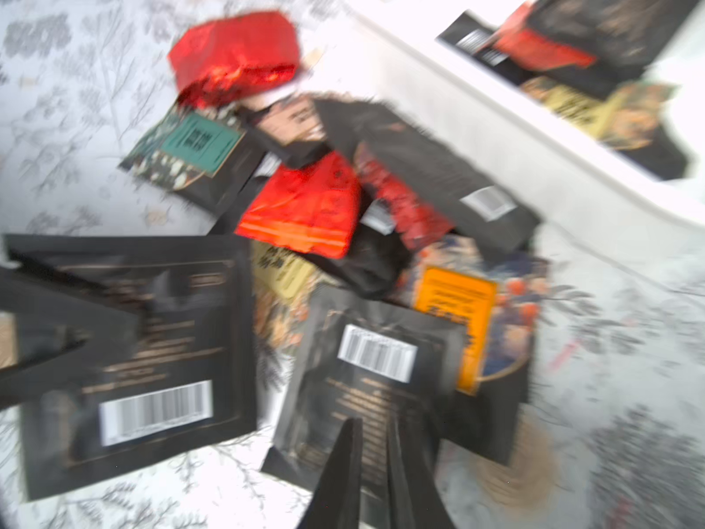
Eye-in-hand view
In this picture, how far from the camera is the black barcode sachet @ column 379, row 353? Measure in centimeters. Looks like 14.2 cm.
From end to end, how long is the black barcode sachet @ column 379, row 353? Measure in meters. Looks like 0.036 m.
